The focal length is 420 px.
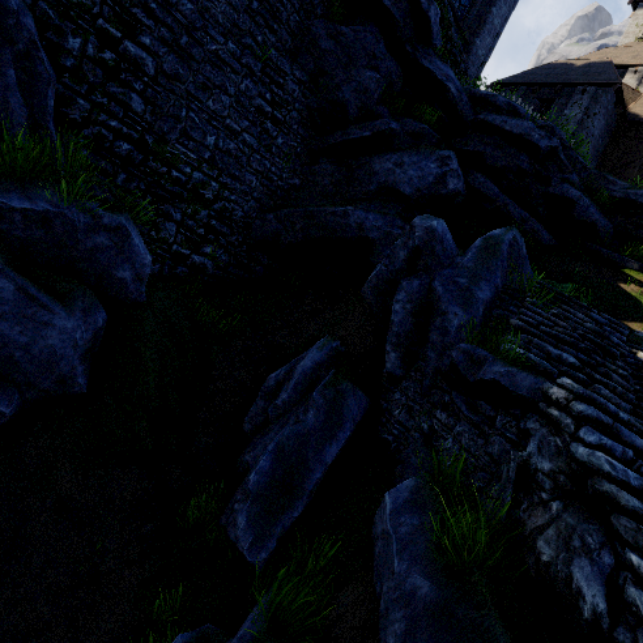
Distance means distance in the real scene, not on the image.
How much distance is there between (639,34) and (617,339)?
3769 cm

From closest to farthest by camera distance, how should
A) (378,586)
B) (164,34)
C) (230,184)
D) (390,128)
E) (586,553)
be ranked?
(586,553) < (378,586) < (164,34) < (230,184) < (390,128)

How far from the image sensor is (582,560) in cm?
382

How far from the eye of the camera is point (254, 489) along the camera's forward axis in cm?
652

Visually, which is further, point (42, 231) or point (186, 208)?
point (186, 208)

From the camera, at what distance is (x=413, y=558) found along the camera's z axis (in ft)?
14.7

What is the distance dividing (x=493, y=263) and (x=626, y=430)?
219 inches

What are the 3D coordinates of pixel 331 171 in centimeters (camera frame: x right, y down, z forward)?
(34, -491, 1339)

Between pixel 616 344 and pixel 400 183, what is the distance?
23.8ft

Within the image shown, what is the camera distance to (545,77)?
22.4 metres

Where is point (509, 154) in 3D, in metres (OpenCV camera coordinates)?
(6.52, -5.79, 13.89)

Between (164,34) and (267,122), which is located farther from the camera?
(267,122)

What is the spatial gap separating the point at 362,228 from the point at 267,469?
7.78 metres

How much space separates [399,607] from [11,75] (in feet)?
32.6

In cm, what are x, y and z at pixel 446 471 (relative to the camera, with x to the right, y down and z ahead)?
(165, 195, 554)

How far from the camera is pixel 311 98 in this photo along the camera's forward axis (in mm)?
12699

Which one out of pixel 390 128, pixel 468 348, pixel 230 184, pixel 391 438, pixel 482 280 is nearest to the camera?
pixel 468 348

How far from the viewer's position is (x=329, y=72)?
12.6 metres

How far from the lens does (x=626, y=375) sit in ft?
24.4

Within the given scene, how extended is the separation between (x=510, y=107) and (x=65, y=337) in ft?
50.2

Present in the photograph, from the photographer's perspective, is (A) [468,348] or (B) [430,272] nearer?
(A) [468,348]

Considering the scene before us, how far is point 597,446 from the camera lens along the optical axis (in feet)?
14.0

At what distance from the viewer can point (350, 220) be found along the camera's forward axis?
1221 centimetres
